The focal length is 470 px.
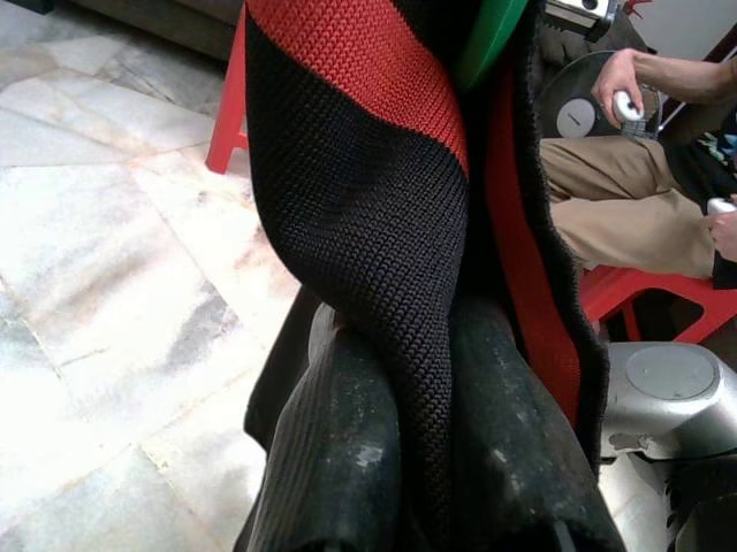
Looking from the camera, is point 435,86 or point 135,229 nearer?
point 435,86

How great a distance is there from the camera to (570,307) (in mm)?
80

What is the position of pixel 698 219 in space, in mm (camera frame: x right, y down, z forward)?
(602, -108, 853)

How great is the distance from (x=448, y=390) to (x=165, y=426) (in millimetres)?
833

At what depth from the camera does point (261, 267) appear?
1.044 metres

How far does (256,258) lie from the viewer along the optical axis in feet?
3.456

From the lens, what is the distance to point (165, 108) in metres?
1.220

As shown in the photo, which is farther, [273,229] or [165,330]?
[165,330]

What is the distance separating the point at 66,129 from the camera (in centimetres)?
106.0

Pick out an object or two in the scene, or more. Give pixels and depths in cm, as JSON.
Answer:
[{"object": "seated person", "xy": [645, 173], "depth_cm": 95.5}]

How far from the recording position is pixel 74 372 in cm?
77.2

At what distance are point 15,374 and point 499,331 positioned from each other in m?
0.903

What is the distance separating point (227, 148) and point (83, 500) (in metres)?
0.786

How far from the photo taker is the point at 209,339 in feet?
2.945

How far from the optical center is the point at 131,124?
1.143 m

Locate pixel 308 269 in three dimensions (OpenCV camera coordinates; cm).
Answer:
(-1.0, -0.1, 6.8)

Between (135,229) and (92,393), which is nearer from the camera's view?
(92,393)

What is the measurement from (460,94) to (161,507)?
2.648 feet
